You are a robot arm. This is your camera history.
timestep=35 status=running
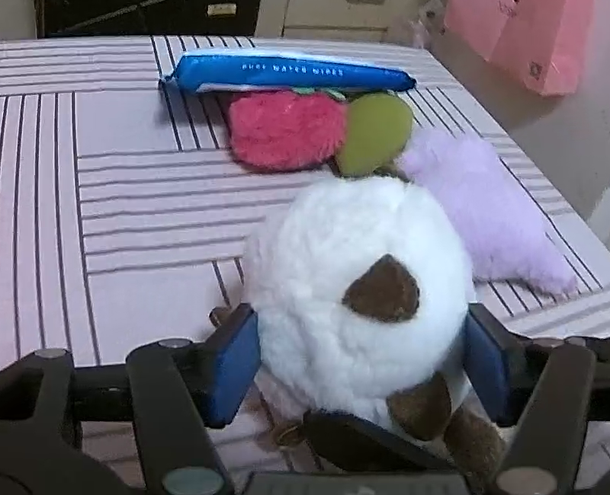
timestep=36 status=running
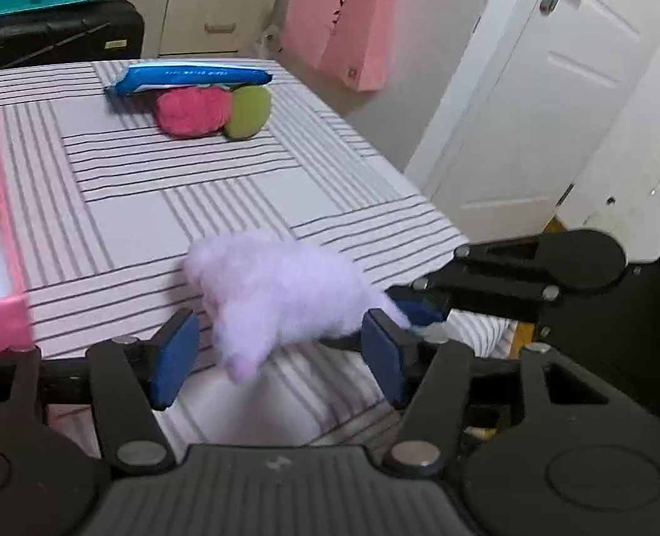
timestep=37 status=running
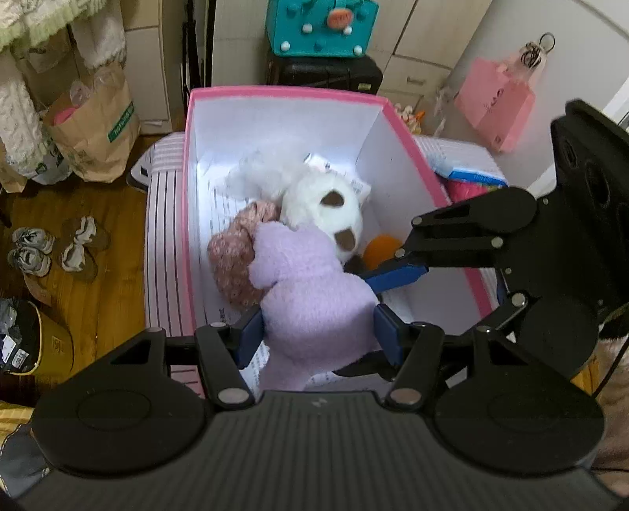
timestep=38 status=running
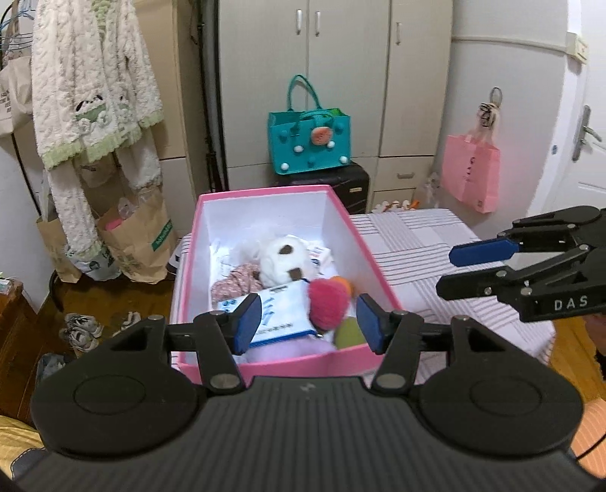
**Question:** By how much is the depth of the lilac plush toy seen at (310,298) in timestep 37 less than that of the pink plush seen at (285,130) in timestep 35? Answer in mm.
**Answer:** 130mm

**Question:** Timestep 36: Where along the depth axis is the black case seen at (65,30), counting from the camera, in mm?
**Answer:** approximately 689mm

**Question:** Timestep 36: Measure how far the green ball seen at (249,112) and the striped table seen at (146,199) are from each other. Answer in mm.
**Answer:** approximately 126mm

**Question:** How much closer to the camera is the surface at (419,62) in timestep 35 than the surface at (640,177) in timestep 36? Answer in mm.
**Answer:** 977mm

